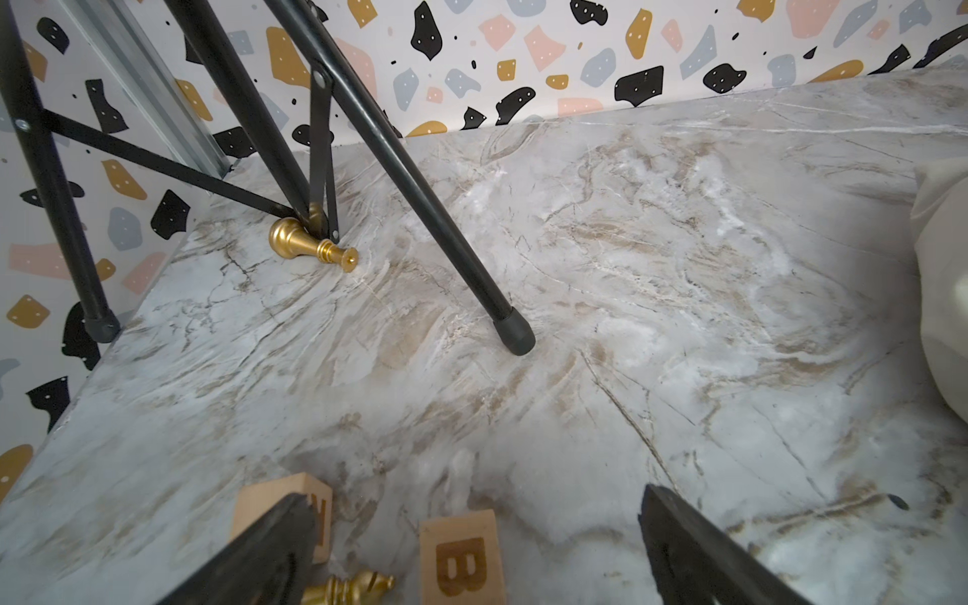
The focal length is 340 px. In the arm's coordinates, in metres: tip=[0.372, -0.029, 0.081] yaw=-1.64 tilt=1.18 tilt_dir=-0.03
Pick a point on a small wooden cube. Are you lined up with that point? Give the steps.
Small wooden cube: at (462, 572)
Where the gripper would land if it went straight down: (488, 538)
Offset right in the picture ≈ -0.010 m
Offset up in the picture ≈ -0.010 m
Picture right, in the arm's axes = (cos(yaw), sin(yaw)) = (cos(-1.64), sin(-1.64)) = (-0.069, -0.998)
Picture up, in the arm's axes = (-sin(yaw), cos(yaw)) = (0.998, -0.069)
Move = offset right · picture right + offset up · picture up = -0.010 · (-0.069, -0.998) + (-0.010) · (0.998, -0.069) = (-0.009, 0.011) m
Goal = tip + move = (0.372, -0.029) + (-0.009, 0.011) = (0.363, -0.018) m
Length of the move = √((-0.009)² + 0.011²) = 0.014 m
Lined up (within 0.02 m)? 0.014 < 0.02, so yes
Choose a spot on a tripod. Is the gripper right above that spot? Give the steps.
Tripod: at (334, 80)
Where the gripper would land if it went straight down: (488, 538)
Offset right in the picture ≈ -0.052 m
Offset up in the picture ≈ 0.130 m
Picture right, in the arm's axes = (cos(yaw), sin(yaw)) = (cos(-1.64), sin(-1.64)) = (-0.069, -0.998)
Picture up, in the arm's axes = (-sin(yaw), cos(yaw)) = (0.998, -0.069)
Move = offset right · picture right + offset up · picture up = -0.052 · (-0.069, -0.998) + 0.130 · (0.998, -0.069) = (0.133, 0.043) m
Goal = tip + move = (0.372, -0.029) + (0.133, 0.043) = (0.505, 0.014) m
Length of the move = √(0.133² + 0.043²) = 0.140 m
Lined up (within 0.02 m)? 0.140 ≥ 0.02, so no
